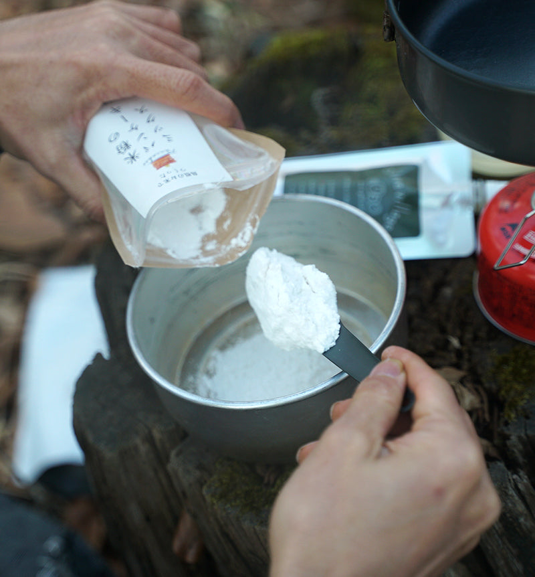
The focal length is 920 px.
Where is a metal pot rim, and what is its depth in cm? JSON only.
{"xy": [307, 391], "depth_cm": 40.6}
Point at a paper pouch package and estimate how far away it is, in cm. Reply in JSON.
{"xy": [180, 184], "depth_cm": 43.6}
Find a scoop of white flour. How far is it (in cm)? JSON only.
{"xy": [292, 302], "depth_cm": 41.7}
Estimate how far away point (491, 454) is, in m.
0.47
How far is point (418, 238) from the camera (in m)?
0.55
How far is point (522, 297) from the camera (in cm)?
45.7
